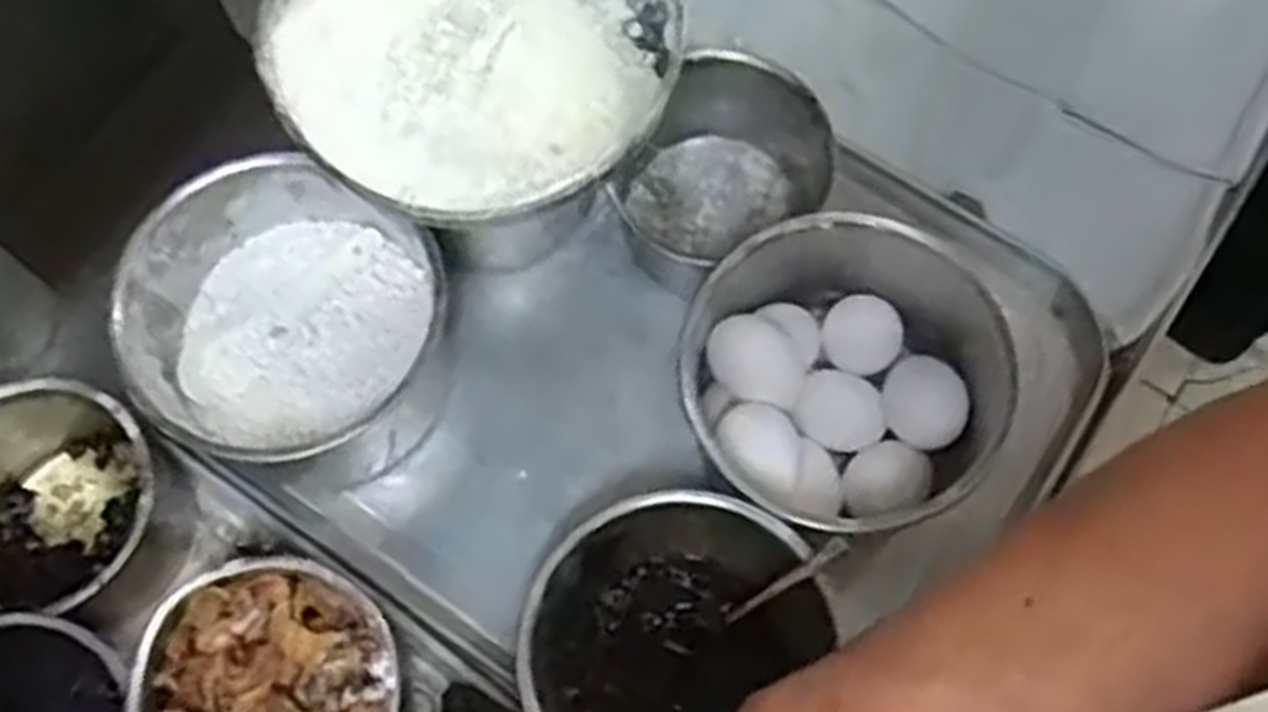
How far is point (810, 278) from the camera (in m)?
0.538
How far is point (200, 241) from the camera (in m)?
0.546
